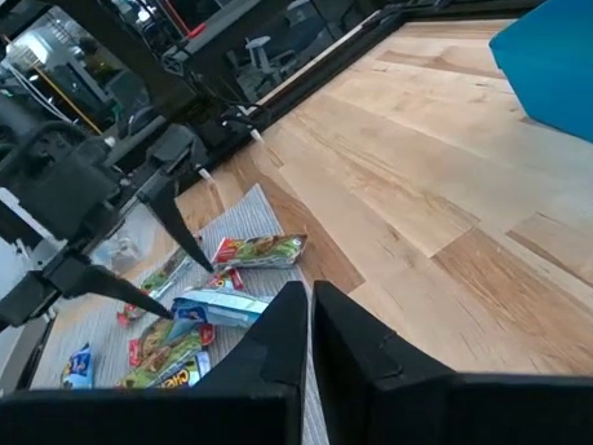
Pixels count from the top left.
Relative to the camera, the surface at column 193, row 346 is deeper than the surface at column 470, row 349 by 113 millimeters.
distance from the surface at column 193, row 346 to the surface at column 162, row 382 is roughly 36 millimeters
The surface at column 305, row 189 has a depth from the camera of 462 millimeters.
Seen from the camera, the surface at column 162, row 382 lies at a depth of 319 millimeters.
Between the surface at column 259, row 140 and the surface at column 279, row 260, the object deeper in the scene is the surface at column 259, row 140.
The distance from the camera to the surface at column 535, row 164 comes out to 303 millimeters.
